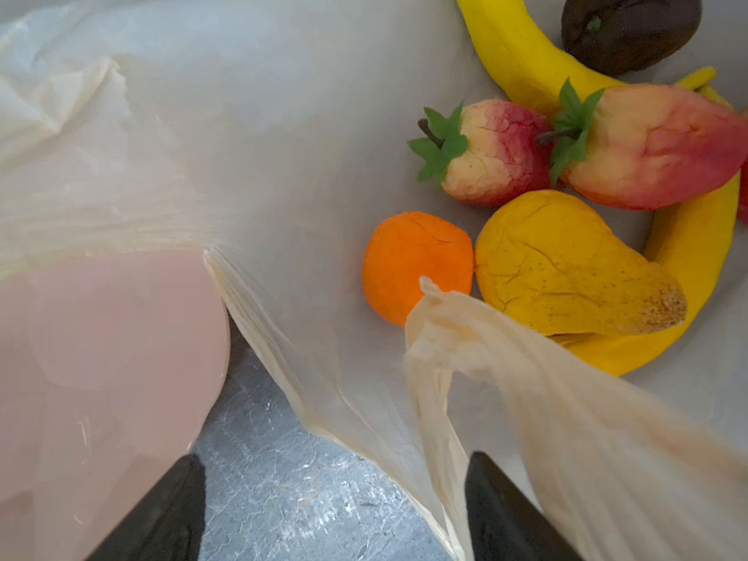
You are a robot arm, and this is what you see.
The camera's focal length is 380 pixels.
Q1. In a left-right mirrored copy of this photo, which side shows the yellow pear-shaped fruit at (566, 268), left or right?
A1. left

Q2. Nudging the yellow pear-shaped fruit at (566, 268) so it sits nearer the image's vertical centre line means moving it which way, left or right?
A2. left

